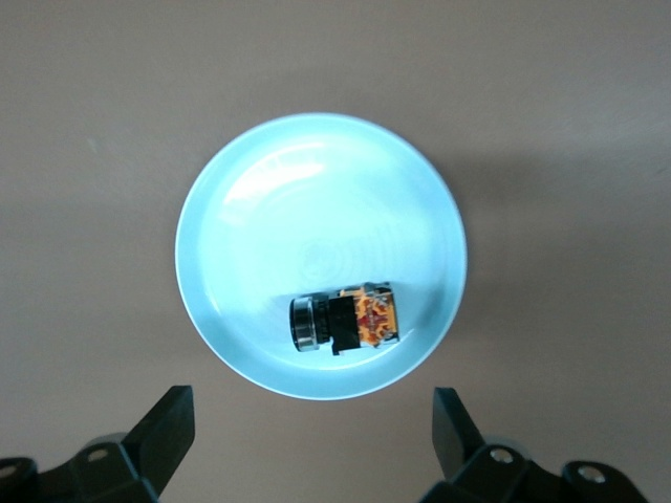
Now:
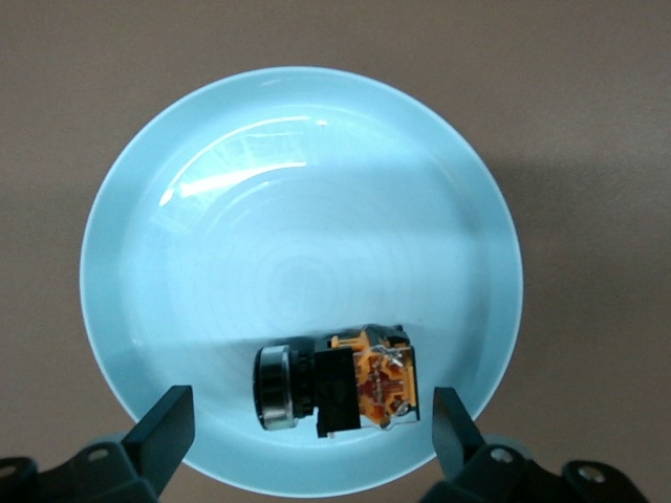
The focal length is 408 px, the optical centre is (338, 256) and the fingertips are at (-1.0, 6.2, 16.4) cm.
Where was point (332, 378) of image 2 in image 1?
[341, 315]
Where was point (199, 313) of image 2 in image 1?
[251, 279]
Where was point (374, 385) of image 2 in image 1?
[369, 319]
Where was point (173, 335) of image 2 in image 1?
[234, 295]
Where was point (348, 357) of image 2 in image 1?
[350, 301]
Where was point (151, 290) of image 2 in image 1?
[219, 264]
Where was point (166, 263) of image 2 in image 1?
[228, 245]
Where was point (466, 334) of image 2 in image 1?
[432, 287]
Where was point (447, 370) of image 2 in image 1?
[421, 312]
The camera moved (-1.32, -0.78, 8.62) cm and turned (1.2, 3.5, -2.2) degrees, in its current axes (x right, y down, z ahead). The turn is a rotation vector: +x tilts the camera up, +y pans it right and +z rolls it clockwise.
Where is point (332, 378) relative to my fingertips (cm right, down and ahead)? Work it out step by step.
Match in image 1: (341, 315)
Lens distortion: small
Corrected for the turn = (341, 315) rotated by (-1.2, -3.5, 2.2) degrees = (314, 323)
Shift in y = 323 - 378 = -55 px
Pixels from centre = 323 - 256 = 67 px
Depth = (focal length · move down - pixels from centre · move ahead) / shift = (408 · (-0.78) - 67 · 8.62) / (-55) = (-318.24 - 577.54) / (-55) = -895.78 / (-55) = 16.3 cm
Right of the camera = (x - centre x) · depth / focal length = (332 - 338) · 16.3 / 408 = -0.2 cm
Down from the camera = (y - centre y) · depth / focal length = (378 - 256) · 16.3 / 408 = 4.9 cm
Offset = (right, down, depth) - fingertips = (-0.2, 4.9, 16.3) - (-1.0, 6.2, 16.4) = (0.8, -1.3, -0.1) cm
Between the fingers? maybe
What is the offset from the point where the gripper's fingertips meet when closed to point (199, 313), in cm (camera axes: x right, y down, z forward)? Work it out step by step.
Match in image 1: (251, 279)
Lens distortion: small
Corrected for the turn = (251, 279) rotated by (-1.2, -3.5, 2.2) degrees = (223, 284)
Shift in y = 284 - 313 = -29 px
Pixels from centre = 284 - 256 = 28 px
Depth = (focal length · move down - pixels from centre · move ahead) / shift = (408 · (-0.78) - 28 · 8.62) / (-29) = (-318.24 - 241.36) / (-29) = -559.6 / (-29) = 19.3 cm
Right of the camera = (x - centre x) · depth / focal length = (199 - 338) · 19.3 / 408 = -6.6 cm
Down from the camera = (y - centre y) · depth / focal length = (313 - 256) · 19.3 / 408 = 2.7 cm
Offset = (right, down, depth) - fingertips = (-6.6, 2.7, 19.3) - (-1.0, 6.2, 16.4) = (-5.6, -3.5, 2.9) cm
Between the fingers? no
